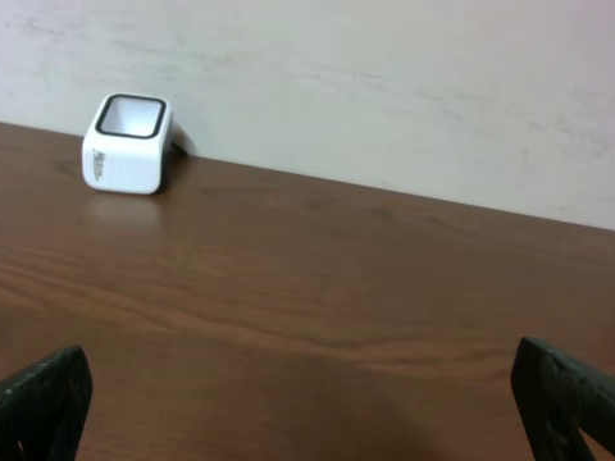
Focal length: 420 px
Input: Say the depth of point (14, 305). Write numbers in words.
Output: twelve inches
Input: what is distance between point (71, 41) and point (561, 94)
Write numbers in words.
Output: twenty-five inches
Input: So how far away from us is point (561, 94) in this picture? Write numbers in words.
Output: twenty-one inches
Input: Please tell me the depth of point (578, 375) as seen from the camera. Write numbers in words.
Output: three inches
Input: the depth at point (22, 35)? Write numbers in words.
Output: twenty-one inches
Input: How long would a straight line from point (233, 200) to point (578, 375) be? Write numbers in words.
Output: eighteen inches
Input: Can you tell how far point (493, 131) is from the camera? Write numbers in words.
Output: twenty-two inches
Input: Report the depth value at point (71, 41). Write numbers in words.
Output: twenty-one inches
